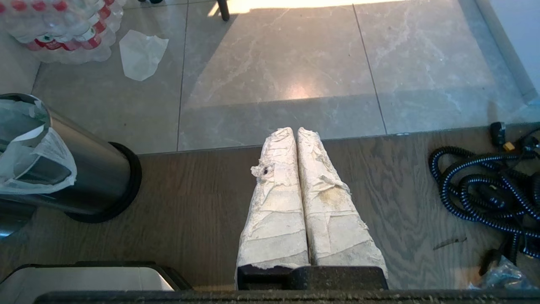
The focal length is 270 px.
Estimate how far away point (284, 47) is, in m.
0.949
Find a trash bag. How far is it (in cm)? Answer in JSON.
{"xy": [34, 149], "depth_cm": 47.7}
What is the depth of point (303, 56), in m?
0.929
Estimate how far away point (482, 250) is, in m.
0.680
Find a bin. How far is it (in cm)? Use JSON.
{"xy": [93, 201], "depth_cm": 65.0}
